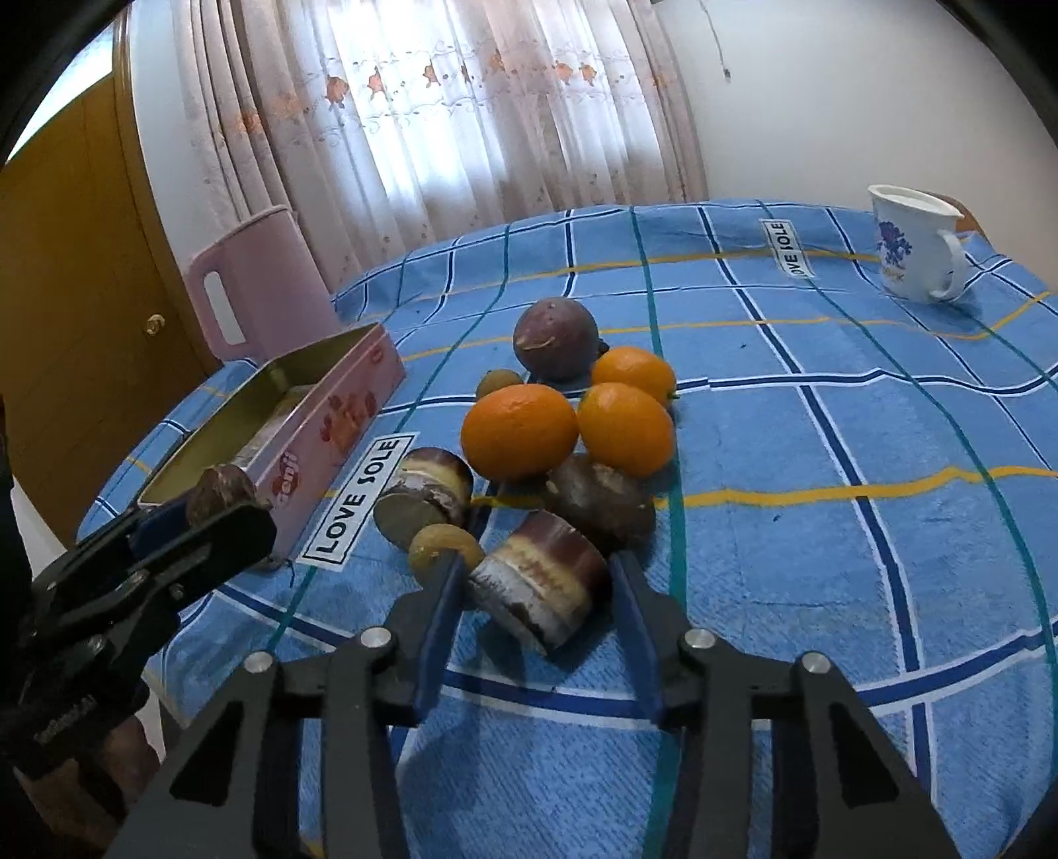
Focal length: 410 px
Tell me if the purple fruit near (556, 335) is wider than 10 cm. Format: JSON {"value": false}
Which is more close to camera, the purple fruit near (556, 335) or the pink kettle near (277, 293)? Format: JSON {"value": "purple fruit"}
